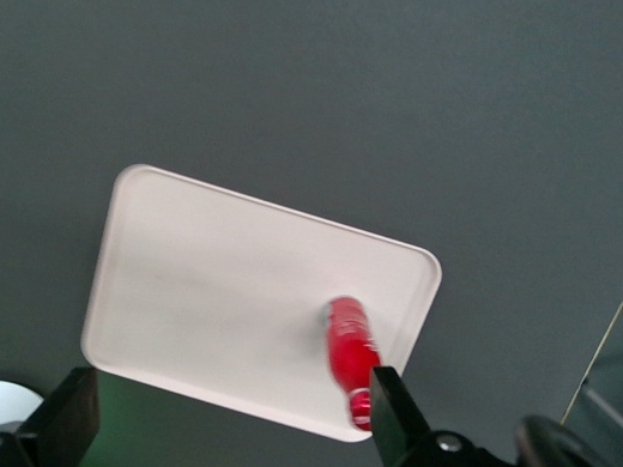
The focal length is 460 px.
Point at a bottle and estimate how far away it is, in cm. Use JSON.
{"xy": [350, 358], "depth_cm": 40.8}
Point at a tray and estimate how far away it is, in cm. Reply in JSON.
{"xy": [230, 299], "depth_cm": 53.3}
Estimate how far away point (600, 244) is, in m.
0.500
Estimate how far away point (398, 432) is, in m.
0.104
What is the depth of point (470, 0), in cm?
44.9
